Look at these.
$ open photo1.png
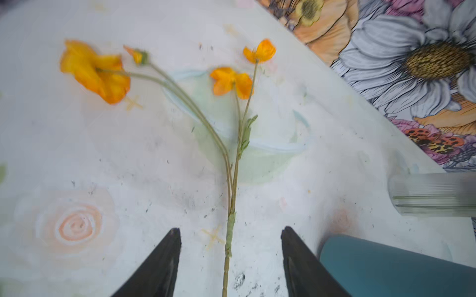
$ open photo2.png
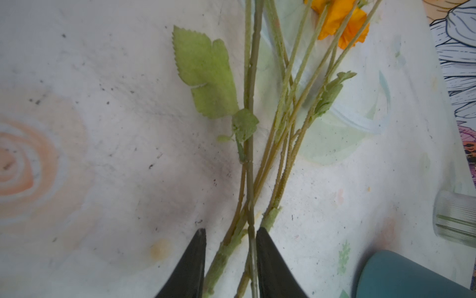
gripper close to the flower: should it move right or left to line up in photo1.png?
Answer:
left
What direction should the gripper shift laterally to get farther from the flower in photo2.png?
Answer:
left
